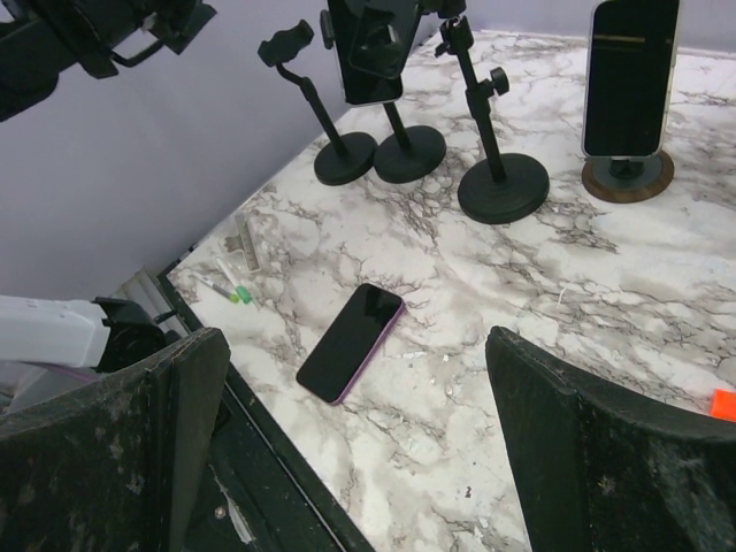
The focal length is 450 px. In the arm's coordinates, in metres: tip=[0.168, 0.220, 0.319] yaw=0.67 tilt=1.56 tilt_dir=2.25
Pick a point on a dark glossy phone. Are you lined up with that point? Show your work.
Dark glossy phone: at (389, 22)
Where the gripper would land, going straight down: (499, 521)
Gap right in the picture: about 0.009 m (measured in the arm's xy plane; from this camera angle, the point appears left of the landing spot)
Gap up in the picture: about 0.336 m
Picture right, in the arm's axes = (cos(yaw), sin(yaw)) = (cos(0.67), sin(0.67)) = (0.784, 0.621)
Picture up, in the arm's axes = (-sin(yaw), cos(yaw)) = (-0.621, 0.784)
Move = gap right * picture right + gap up * picture up = 0.009 * (0.784, 0.621) + 0.336 * (-0.621, 0.784) = (-0.202, 0.269) m
Target = tip + move = (0.168, 0.220) + (-0.202, 0.269) = (-0.034, 0.489) m
Length of the move = sqrt((-0.202)^2 + 0.269^2) = 0.336 m
Lined up (within 0.02 m)? 0.336 >= 0.02, so no
